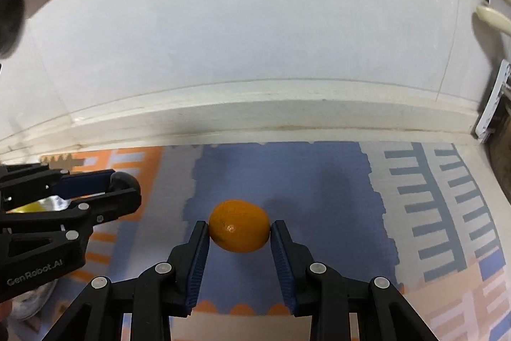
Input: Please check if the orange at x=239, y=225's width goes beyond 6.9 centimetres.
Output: nope
